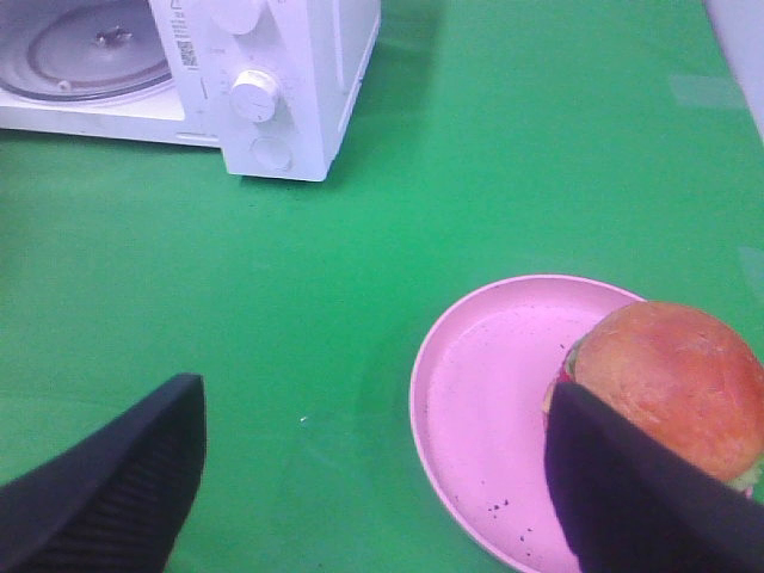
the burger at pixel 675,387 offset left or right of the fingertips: 0.154 m right
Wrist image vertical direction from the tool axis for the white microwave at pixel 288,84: up
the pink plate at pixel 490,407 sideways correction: 0.078 m right
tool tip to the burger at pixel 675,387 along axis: 0.162 m
